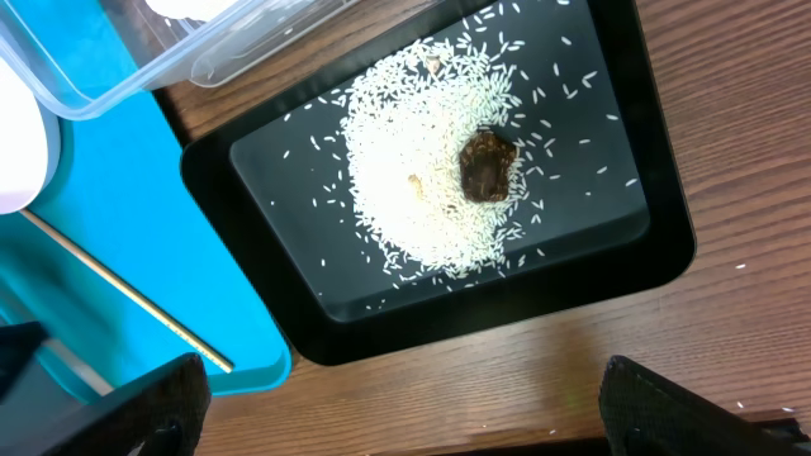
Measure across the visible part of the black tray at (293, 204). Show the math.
Actual size ≈ 27.8 cm
Edges: (214, 227), (662, 115)
Size in the image = √((662 - 214)² + (227 - 115)²) = 462 px
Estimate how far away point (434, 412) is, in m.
0.370
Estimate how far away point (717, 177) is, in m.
0.238
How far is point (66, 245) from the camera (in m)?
0.368
